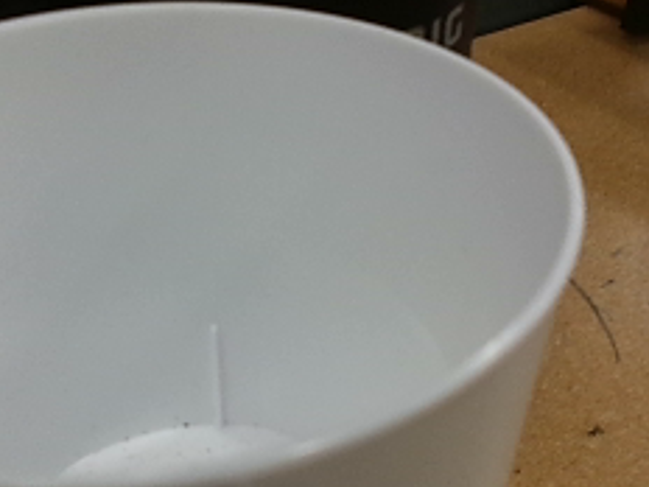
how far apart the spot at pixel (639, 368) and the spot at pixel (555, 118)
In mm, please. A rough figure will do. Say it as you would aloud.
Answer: Two hundred sixty-six millimetres.
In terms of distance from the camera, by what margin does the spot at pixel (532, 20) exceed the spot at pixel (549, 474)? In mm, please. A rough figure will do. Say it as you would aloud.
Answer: Four hundred fifty-seven millimetres.
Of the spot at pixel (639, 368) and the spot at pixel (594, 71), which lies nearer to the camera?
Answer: The spot at pixel (639, 368).
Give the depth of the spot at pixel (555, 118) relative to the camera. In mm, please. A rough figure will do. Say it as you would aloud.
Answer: Six hundred fifty-eight millimetres.
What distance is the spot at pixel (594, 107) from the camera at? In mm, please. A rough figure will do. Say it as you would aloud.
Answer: Six hundred seventy-three millimetres.
